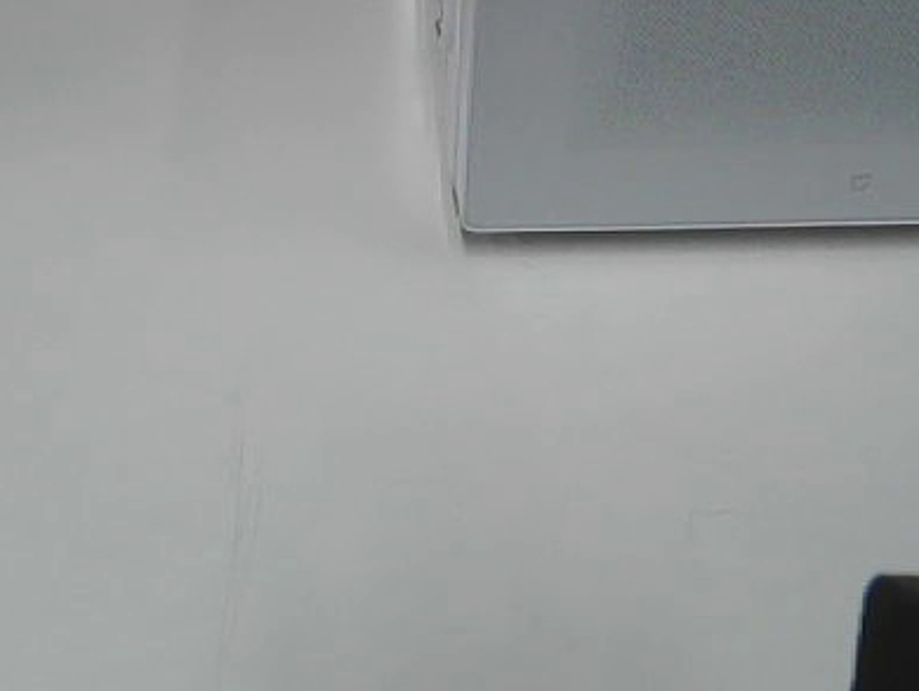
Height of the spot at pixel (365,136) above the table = 0.0 inches.
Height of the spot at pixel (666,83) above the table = 3.5 inches.
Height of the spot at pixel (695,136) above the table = 2.5 inches.
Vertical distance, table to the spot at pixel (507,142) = 2.6 inches.
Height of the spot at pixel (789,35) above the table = 4.3 inches.
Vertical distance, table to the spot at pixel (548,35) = 4.5 inches.
